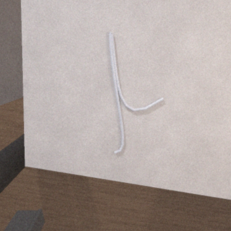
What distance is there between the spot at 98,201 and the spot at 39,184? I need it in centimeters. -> approx. 44.5 cm
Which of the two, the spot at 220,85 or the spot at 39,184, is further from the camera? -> the spot at 39,184
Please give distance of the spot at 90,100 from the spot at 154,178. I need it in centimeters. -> approx. 23.5 cm
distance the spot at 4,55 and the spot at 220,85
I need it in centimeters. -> approx. 86.0 cm
